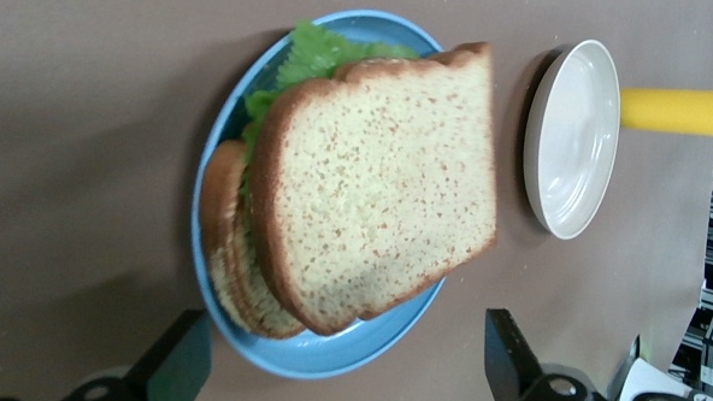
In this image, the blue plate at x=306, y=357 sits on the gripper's left.
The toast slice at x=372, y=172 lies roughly 7 cm from the fingertips.
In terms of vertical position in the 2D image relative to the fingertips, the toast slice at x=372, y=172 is further up.
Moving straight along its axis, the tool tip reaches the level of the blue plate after 9 cm.
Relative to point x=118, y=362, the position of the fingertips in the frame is higher.
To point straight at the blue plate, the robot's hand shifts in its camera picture down.
